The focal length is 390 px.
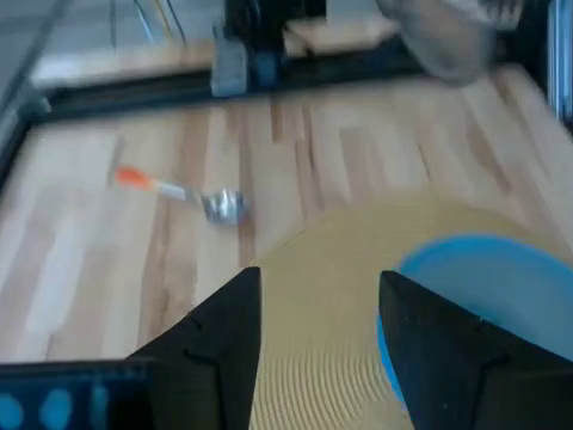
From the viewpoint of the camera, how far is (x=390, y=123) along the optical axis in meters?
0.503

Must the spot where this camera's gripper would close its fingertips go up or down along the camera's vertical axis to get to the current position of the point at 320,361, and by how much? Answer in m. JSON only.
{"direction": "down", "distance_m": 0.109}

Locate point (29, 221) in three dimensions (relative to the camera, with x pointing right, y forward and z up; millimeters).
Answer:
(-313, 469, -8)

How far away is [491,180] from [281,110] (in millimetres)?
282

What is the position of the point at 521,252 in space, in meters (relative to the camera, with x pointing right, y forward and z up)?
(0.190, 0.309, -0.030)

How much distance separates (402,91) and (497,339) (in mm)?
523

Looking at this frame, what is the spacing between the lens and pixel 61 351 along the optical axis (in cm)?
37.0

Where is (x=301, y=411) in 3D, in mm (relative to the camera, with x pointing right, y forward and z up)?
(12, 317, -163)

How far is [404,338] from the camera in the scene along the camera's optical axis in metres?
0.087

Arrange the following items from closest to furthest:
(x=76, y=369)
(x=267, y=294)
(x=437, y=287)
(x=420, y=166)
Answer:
(x=76, y=369)
(x=437, y=287)
(x=267, y=294)
(x=420, y=166)

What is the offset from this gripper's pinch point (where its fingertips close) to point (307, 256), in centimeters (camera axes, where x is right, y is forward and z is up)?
(1.1, 29.2, -2.3)

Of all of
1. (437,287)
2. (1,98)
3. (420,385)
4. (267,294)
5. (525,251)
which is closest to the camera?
(420,385)

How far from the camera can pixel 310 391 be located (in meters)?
0.326

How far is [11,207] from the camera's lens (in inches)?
19.16

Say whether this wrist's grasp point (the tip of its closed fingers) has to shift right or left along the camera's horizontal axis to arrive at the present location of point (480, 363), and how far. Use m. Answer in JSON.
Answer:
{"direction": "right", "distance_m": 0.019}

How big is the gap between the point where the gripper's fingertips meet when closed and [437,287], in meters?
0.267

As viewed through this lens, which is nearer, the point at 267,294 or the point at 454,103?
the point at 267,294

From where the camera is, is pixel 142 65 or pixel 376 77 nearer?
pixel 376 77

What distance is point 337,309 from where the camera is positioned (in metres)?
0.365

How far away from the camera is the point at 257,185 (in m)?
0.466

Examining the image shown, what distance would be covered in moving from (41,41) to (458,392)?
2.999 m

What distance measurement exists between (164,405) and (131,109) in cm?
59.7

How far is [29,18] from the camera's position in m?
2.564

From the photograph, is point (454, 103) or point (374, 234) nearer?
point (374, 234)

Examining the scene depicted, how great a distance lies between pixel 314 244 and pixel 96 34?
256.4cm

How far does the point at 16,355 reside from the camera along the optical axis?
1.223ft

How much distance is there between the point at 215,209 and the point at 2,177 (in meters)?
0.306
